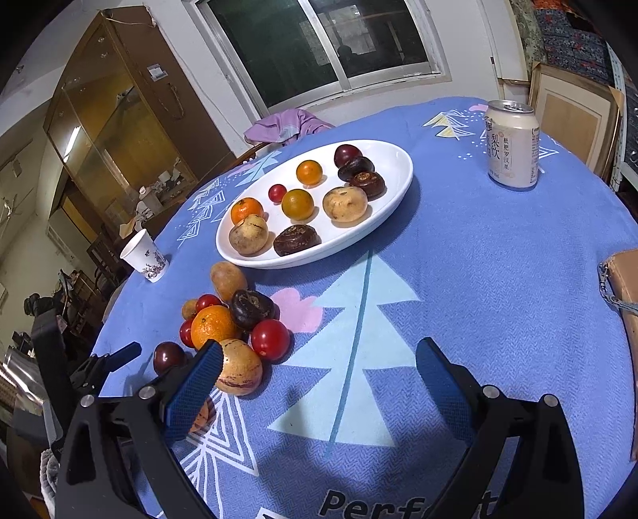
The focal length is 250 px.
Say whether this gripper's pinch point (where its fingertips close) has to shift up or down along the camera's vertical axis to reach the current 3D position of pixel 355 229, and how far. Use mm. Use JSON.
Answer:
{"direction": "up", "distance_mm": 71}

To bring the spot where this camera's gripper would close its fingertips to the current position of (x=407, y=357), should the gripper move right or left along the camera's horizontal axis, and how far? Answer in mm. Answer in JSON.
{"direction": "right", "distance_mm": 56}

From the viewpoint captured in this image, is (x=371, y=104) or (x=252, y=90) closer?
(x=371, y=104)

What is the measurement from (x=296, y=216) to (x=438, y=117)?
0.369 m

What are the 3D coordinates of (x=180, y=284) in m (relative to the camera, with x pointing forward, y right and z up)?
(0.335, -0.216, -0.018)

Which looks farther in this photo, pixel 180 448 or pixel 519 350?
pixel 180 448

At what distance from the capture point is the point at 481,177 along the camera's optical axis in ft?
0.753

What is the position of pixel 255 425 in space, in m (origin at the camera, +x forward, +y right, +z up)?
(0.153, -0.048, -0.113)

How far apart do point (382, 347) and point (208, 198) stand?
0.561m

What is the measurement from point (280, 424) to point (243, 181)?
1.664 feet

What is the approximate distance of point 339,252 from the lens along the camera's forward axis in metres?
0.236

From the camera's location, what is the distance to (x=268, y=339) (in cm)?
17.3

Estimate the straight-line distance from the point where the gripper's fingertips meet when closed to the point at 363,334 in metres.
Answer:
0.053

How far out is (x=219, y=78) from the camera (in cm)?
100.6

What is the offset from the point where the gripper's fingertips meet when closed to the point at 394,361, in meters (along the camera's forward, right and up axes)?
(0.020, 0.047, -0.022)

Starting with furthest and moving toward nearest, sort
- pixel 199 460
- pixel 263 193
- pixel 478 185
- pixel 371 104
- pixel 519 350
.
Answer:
pixel 371 104
pixel 263 193
pixel 478 185
pixel 199 460
pixel 519 350

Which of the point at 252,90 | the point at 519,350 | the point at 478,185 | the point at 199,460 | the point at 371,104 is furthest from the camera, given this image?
the point at 252,90

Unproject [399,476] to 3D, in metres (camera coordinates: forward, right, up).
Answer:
(0.097, 0.044, -0.114)

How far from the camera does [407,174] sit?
22.6 centimetres

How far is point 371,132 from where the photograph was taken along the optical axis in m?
0.424

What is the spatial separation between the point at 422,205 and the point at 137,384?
406 millimetres

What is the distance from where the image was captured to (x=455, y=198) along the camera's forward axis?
0.224 m

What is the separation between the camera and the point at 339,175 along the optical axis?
29.0 centimetres

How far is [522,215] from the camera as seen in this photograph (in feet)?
0.568

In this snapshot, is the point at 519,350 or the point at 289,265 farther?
the point at 289,265

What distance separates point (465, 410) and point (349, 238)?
0.154 meters

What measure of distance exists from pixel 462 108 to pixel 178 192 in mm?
1370
